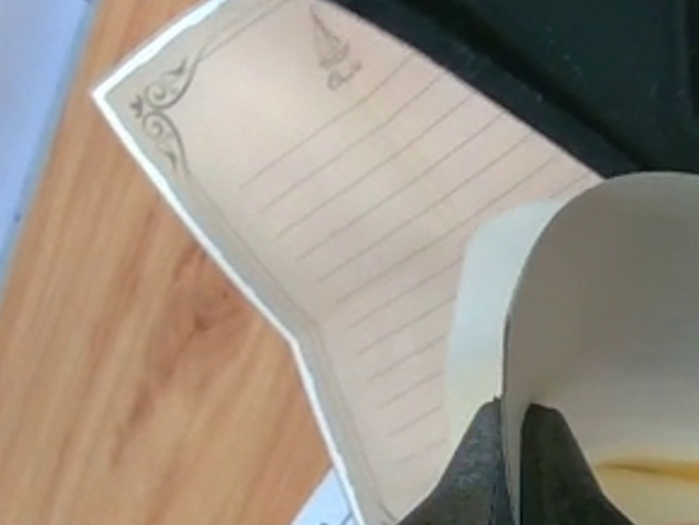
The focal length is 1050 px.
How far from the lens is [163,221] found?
0.526m

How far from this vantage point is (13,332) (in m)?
0.599

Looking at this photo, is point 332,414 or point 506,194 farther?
point 332,414

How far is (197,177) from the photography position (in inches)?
16.96

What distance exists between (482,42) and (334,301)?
0.342 m

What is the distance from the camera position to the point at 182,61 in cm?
41.9

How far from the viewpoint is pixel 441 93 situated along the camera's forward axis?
391 mm

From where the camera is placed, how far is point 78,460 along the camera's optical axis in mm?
551

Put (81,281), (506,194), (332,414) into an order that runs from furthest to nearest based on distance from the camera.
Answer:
(81,281), (332,414), (506,194)

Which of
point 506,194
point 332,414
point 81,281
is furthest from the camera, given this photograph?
point 81,281

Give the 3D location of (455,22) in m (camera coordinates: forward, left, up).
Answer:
(0.095, -0.010, 0.021)

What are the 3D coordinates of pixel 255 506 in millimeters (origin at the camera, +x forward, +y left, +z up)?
(466, 39, -107)

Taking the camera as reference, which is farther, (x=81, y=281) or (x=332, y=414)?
(x=81, y=281)

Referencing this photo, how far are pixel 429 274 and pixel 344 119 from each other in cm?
6.8

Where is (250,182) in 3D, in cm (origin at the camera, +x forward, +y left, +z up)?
(42.6, 3.7, 3.1)

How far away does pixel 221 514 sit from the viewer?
48.0 centimetres

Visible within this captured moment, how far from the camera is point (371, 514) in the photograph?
41.7 cm

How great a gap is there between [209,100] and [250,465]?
160 mm

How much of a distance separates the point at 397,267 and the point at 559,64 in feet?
1.054

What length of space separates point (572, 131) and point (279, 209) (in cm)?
33.0

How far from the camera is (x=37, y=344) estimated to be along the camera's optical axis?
583 mm
